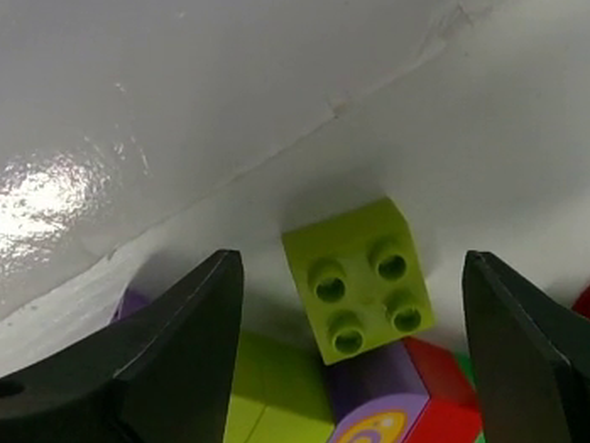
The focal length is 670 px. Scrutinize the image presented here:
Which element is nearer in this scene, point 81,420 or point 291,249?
point 81,420

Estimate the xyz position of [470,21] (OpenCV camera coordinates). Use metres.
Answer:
(0.044, -0.050, 0.161)

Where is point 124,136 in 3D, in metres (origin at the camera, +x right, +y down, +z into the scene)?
(-0.040, -0.020, 0.160)

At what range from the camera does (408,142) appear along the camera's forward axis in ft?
0.567

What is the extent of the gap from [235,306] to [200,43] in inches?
2.38

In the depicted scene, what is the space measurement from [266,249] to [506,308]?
0.273 ft

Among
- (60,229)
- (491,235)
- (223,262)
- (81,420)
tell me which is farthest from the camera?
(491,235)

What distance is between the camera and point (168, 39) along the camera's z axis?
0.499 feet

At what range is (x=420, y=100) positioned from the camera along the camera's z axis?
0.169 metres

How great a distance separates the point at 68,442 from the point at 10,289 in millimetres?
116

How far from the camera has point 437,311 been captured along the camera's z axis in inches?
7.69

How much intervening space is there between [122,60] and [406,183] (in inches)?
3.07

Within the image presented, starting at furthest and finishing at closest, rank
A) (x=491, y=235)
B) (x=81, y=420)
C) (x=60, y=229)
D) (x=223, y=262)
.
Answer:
(x=491, y=235) > (x=60, y=229) > (x=223, y=262) > (x=81, y=420)

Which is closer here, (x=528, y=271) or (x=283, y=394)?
(x=283, y=394)

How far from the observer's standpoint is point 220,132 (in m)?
0.163

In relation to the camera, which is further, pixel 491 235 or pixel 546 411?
pixel 491 235

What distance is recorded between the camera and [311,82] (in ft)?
0.527

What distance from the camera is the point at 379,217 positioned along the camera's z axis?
0.568 feet

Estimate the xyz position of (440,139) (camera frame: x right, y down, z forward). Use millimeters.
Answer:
(39, -22, 174)

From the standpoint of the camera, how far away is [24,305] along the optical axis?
175 millimetres

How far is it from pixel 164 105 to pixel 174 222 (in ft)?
0.101

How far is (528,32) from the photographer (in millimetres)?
166

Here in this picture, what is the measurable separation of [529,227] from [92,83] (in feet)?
0.406
